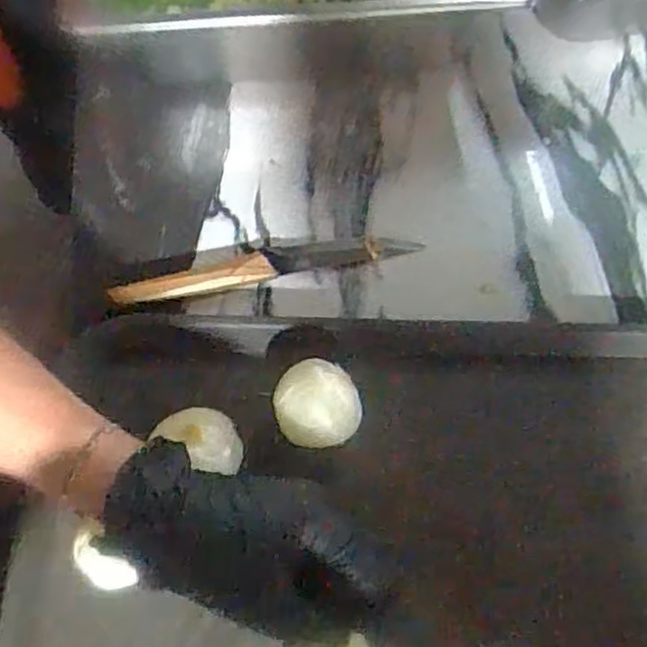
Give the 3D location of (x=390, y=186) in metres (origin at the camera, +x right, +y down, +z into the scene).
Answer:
(0.051, -0.104, 0.523)

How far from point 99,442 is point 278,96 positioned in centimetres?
33.3

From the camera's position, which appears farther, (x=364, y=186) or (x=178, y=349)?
(x=364, y=186)

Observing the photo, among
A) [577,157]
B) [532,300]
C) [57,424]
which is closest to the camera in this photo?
[57,424]

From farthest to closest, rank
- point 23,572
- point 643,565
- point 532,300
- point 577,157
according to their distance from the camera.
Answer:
point 577,157
point 532,300
point 643,565
point 23,572

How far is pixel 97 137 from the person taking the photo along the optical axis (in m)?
0.52

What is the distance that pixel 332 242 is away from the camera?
1.622 feet

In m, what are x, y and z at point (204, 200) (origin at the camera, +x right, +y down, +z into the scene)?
(-0.088, -0.091, 0.508)

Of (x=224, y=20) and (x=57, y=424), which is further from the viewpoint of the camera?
(x=224, y=20)

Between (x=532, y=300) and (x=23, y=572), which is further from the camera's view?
(x=532, y=300)

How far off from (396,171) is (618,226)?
0.561 ft

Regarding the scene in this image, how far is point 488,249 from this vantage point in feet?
1.64

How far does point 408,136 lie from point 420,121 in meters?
0.02

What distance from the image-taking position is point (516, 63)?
56.4 centimetres

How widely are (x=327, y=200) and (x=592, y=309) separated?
204 mm

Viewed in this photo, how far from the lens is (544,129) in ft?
1.78

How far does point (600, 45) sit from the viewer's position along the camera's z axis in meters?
0.57

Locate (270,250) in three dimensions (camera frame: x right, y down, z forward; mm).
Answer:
(-38, -52, 489)

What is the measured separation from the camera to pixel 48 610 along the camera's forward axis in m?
0.39

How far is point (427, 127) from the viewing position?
1.791 ft

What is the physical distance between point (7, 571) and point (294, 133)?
360 millimetres

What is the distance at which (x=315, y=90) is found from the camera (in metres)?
0.55

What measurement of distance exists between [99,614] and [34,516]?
7.7 centimetres
